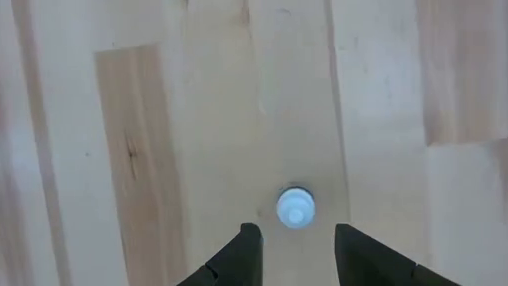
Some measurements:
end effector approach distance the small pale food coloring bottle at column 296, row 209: 1.4 in
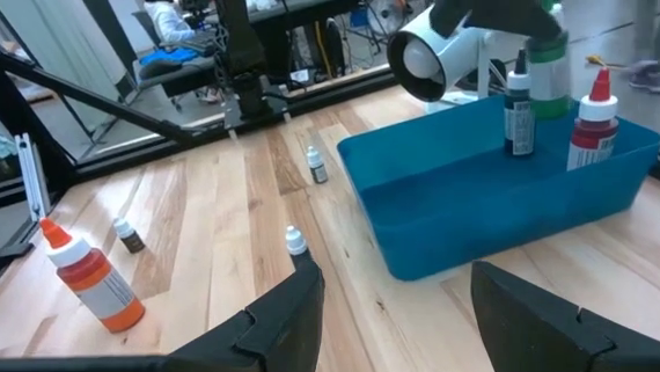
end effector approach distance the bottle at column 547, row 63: 9.9 in
